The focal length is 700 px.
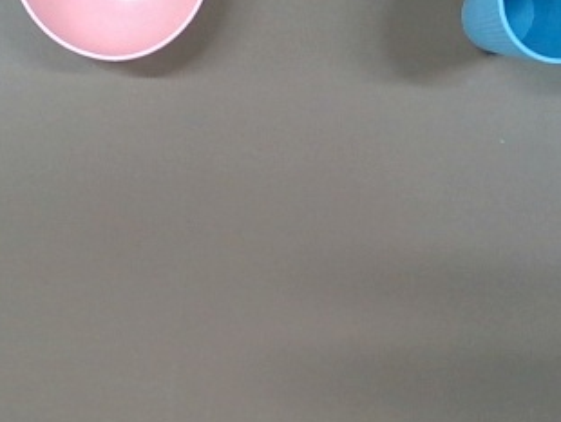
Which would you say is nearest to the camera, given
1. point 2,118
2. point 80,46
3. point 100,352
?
point 80,46

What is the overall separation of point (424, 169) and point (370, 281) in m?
0.099

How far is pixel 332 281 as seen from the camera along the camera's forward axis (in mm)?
572

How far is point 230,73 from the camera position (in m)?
0.538

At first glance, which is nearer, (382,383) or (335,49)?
(335,49)

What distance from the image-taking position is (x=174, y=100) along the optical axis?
0.538 metres

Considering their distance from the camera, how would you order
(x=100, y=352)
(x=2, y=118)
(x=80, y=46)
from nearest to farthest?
1. (x=80, y=46)
2. (x=2, y=118)
3. (x=100, y=352)

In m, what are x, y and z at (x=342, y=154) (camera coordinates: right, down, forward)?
(0.048, -0.044, 0.556)

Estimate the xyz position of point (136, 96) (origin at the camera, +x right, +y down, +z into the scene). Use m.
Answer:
(-0.111, -0.088, 0.535)

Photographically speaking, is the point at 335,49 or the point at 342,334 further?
the point at 342,334

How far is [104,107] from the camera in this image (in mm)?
534

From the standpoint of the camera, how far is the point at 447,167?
1.852ft

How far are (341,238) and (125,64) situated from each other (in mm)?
216

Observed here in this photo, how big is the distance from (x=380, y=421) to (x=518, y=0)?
35.1 centimetres

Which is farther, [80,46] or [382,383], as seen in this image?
[382,383]

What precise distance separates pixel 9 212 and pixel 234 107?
0.196 metres

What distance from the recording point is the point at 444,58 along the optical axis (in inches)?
21.68

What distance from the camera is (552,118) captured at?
1.856 feet

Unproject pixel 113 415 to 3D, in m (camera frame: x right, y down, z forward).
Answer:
(-0.141, 0.172, 0.574)

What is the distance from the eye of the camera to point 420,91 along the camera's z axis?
0.553 metres

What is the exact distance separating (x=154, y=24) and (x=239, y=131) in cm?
10.3

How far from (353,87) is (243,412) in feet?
0.917

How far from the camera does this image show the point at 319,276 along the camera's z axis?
1.870 feet
